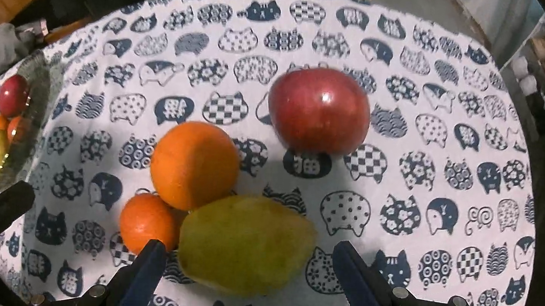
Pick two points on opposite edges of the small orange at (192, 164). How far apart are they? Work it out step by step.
Real size ≈ 5.9 cm
Endpoints: (152, 180), (235, 147)
Size in pixels = √((235 - 152)² + (180 - 147)²) = 89 px
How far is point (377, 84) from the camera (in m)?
0.20
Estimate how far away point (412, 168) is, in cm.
17.4
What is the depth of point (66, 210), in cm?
17.7
